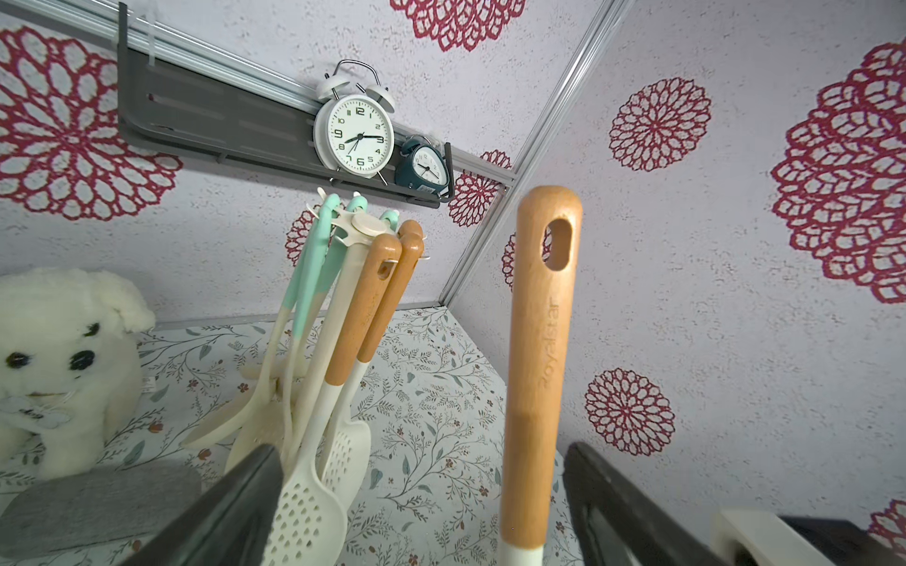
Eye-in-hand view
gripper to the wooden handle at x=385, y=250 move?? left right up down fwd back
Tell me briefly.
About 31 millimeters to the left, 8 millimeters up and 137 millimeters forward.

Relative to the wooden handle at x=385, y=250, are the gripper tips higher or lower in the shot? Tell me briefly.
In the shot, the gripper tips appear lower than the wooden handle at x=385, y=250.

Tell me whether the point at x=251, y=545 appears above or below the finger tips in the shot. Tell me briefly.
In the shot, the point at x=251, y=545 is below the finger tips.

